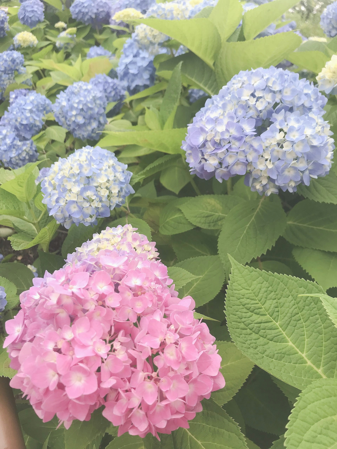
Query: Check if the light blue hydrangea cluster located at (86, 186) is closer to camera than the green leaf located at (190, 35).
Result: yes
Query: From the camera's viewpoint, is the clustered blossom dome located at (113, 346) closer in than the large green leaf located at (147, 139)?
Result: yes
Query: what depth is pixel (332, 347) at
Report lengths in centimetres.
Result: 35.6 centimetres, roughly.
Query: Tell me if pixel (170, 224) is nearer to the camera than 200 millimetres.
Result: no
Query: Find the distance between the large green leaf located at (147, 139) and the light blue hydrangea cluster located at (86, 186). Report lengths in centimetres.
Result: ~11.7 centimetres
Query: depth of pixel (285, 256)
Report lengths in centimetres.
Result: It's about 55.3 centimetres away.
